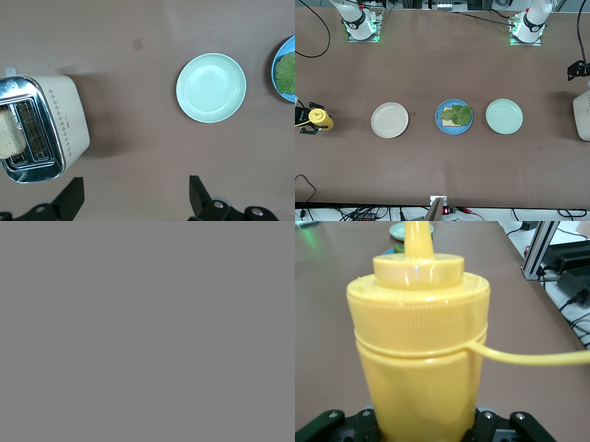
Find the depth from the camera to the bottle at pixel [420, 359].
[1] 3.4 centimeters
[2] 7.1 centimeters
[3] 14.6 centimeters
2
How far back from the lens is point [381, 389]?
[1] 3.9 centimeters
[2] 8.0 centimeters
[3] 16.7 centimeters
2
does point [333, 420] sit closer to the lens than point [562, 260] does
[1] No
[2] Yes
2
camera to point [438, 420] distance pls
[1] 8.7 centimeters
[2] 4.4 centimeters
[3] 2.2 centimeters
1
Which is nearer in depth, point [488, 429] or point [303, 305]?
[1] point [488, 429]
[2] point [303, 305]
1
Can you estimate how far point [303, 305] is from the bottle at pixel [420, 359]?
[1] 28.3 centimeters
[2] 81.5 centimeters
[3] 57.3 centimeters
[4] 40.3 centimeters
3
